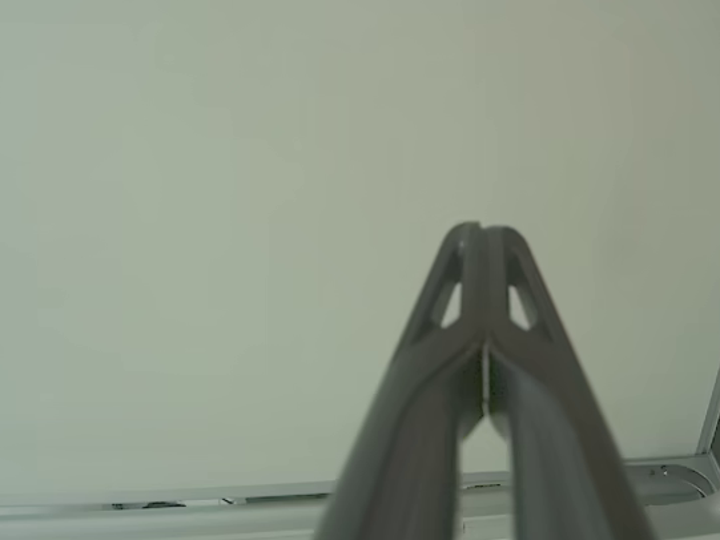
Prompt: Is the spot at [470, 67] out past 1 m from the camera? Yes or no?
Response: No

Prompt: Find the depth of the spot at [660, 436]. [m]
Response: Relative to the camera, the spot at [660, 436] sits at a depth of 0.904 m.

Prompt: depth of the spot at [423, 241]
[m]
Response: The spot at [423, 241] appears at a camera distance of 0.740 m.

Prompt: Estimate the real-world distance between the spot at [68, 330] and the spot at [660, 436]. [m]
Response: Going straight from the spot at [68, 330] to the spot at [660, 436] covers 0.784 m.

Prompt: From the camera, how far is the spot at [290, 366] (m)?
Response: The estimated depth of the spot at [290, 366] from the camera is 0.854 m.

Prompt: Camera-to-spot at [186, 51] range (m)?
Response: The spot at [186, 51] appears at a camera distance of 0.639 m.

